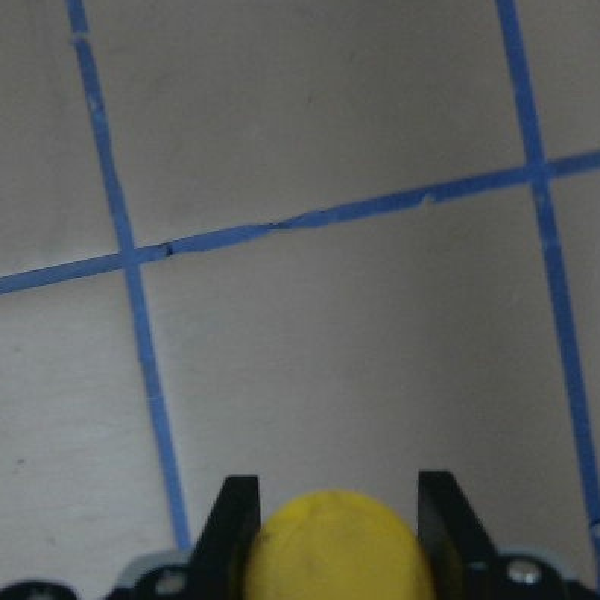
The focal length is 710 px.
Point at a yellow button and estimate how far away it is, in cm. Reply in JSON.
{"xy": [334, 561], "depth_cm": 13.3}
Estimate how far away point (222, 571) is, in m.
0.116
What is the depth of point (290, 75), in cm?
40.3
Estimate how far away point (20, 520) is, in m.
0.442
